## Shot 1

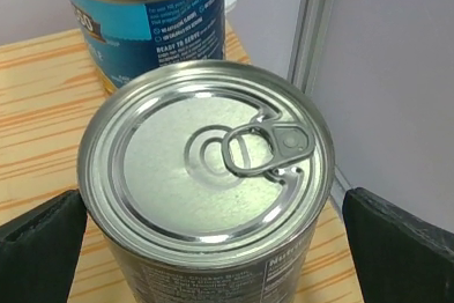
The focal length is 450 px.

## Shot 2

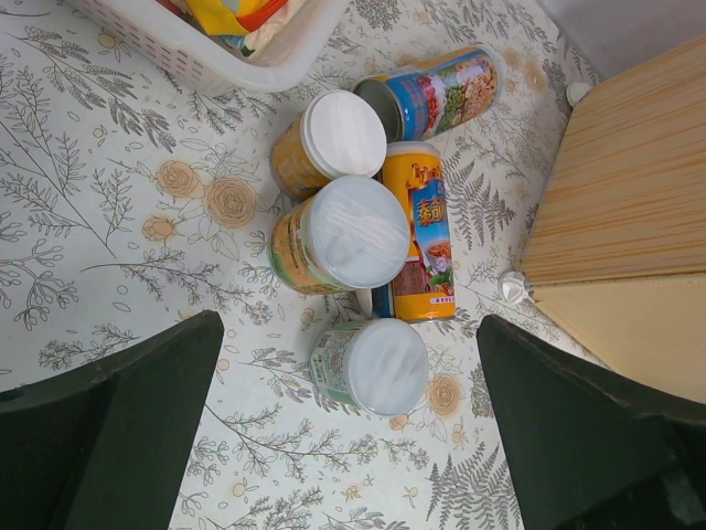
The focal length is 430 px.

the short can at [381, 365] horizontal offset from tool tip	Right by 21 millimeters
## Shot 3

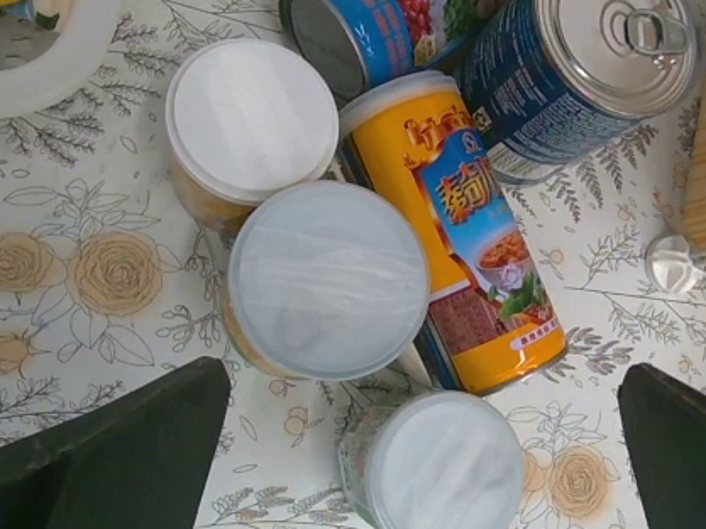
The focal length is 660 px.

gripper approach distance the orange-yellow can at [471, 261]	116 millimeters
